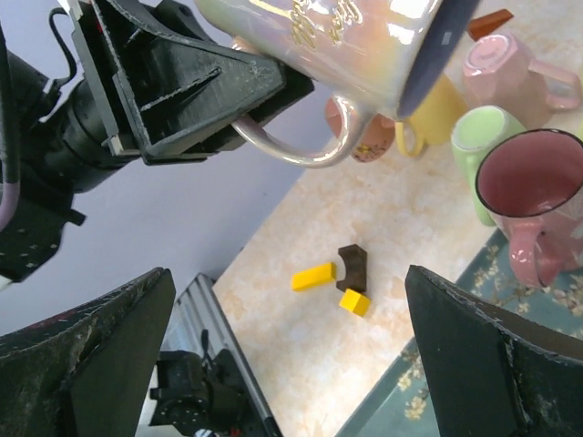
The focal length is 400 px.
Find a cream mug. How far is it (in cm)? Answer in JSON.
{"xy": [373, 47], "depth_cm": 14.4}
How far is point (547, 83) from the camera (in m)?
0.44
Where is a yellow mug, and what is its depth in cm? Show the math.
Location: (443, 108)
Edges: (402, 153), (459, 93)
Span in pixels = √((459 − 402)² + (153 − 93)²) = 83 px
Physical span ≈ 10.7 cm
Distance = focal length × physical span / span in pixels = 400 × 10.7 / 83 = 51.6 cm
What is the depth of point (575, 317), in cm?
35.5
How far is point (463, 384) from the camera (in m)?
0.10
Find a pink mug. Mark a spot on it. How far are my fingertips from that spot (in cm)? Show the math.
Where the fingertips would meet: at (289, 275), depth ≈ 14.9 cm
Pink mug: at (539, 190), depth ≈ 38.2 cm
Forward = object depth − fingertip depth = 38.2 − 14.9 = 23.3 cm
Right of the fingertips ≈ 23.8 cm
Down from the fingertips ≈ -5.0 cm
Straight-line distance = √(forward² + right² + down²) = √(23.3² + 23.8² + (-5.0)²) = 33.7 cm
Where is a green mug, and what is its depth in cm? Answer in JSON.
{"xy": [485, 125], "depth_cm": 40.0}
